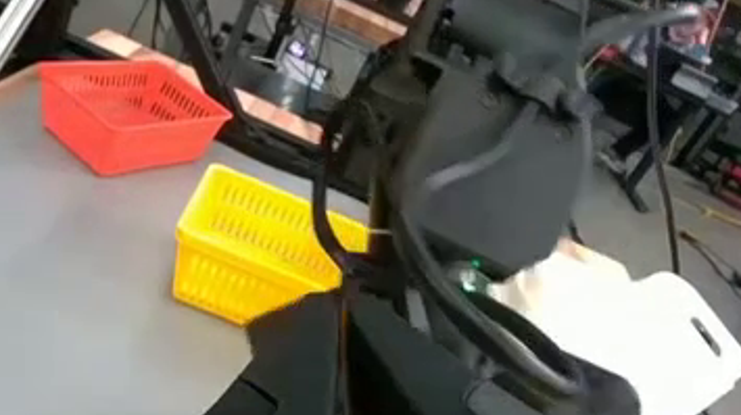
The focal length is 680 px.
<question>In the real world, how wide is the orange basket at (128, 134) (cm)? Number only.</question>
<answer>17.1</answer>
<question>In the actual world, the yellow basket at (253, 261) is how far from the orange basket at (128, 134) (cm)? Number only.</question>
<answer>17.6</answer>
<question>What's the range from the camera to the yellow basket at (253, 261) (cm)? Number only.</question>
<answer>46.2</answer>
